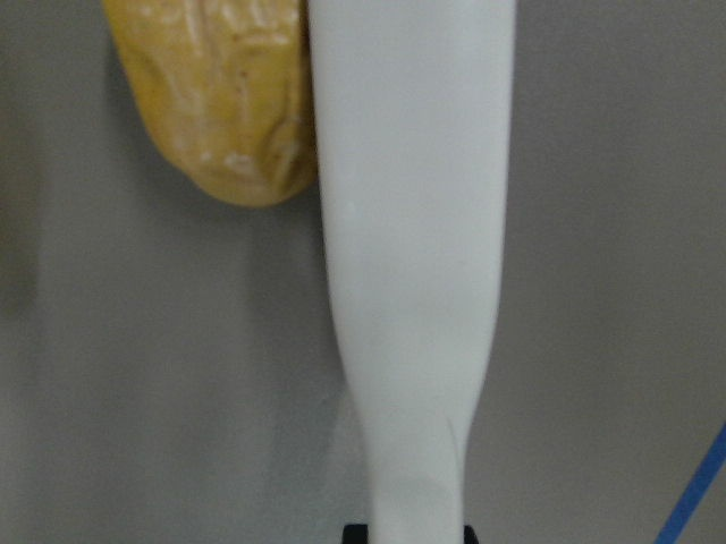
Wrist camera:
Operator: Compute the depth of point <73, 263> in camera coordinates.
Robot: 17.6 centimeters
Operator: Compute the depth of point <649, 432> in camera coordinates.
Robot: 21.9 centimeters
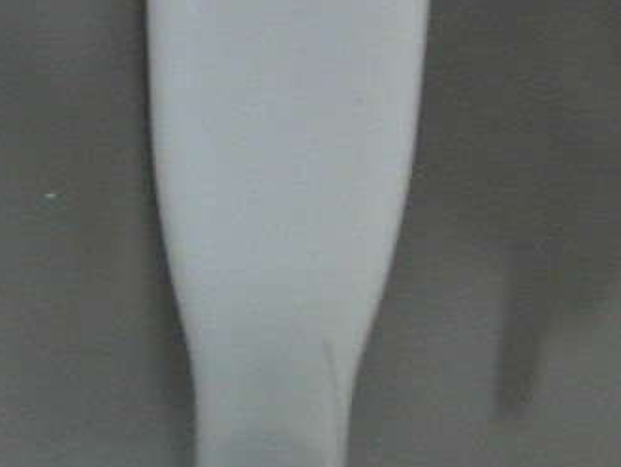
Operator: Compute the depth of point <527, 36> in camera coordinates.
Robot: 16.9 centimeters
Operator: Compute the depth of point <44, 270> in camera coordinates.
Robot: 18.2 centimeters
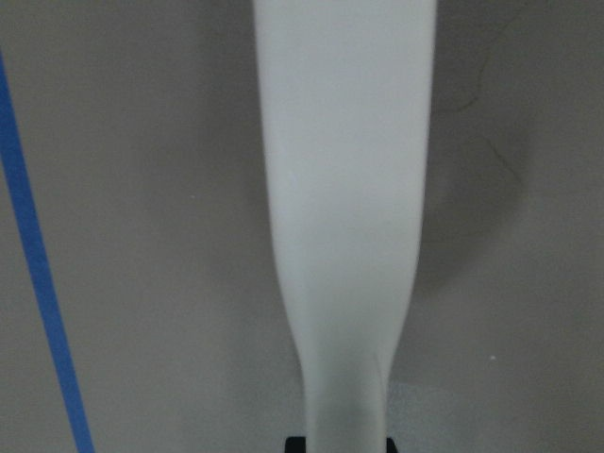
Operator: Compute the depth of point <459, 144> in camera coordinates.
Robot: 15.3 centimeters
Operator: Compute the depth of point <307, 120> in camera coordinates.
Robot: 13.4 centimeters
